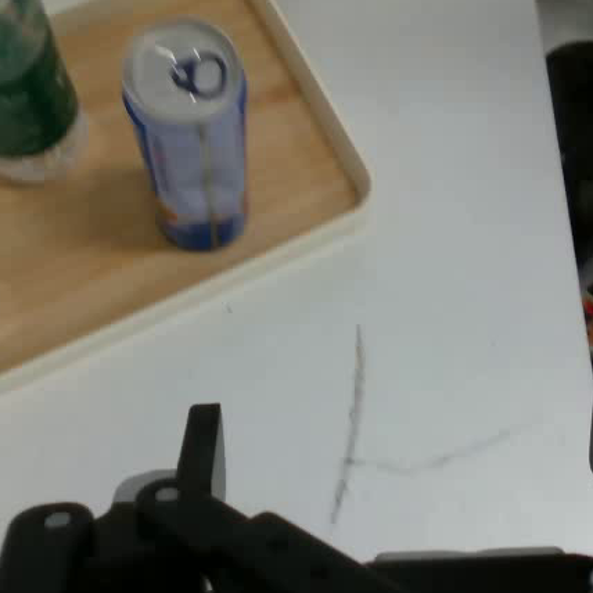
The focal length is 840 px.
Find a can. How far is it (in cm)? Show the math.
Pixel: (189, 132)
Edge pixels: (136, 135), (245, 135)
Size in the image = 245 - 136 = 109 px
True size ≈ 5.0 cm
Depth = focal length × true size / size in the image = 840 × 5.0 / 109 = 38.5 cm
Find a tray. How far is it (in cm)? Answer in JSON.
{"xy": [295, 212], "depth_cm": 48.5}
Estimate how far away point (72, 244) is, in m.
0.473
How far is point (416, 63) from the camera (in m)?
0.519
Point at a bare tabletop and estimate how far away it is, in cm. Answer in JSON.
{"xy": [446, 269], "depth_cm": 47.5}
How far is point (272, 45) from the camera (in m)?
0.518
